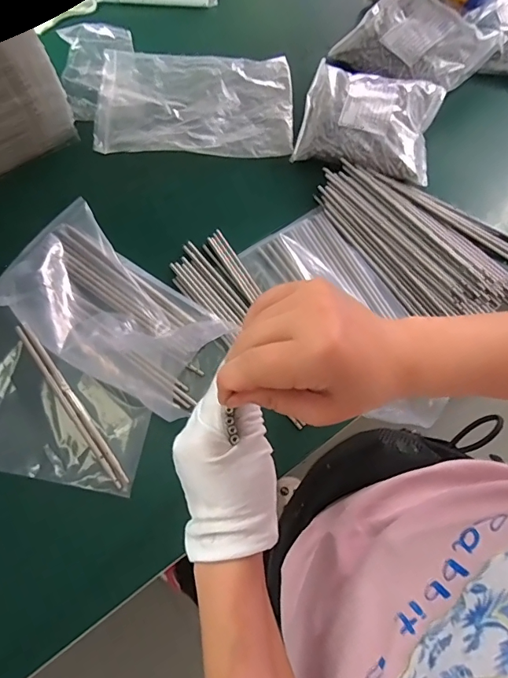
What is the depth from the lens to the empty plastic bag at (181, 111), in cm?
68.2
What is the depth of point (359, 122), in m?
0.638
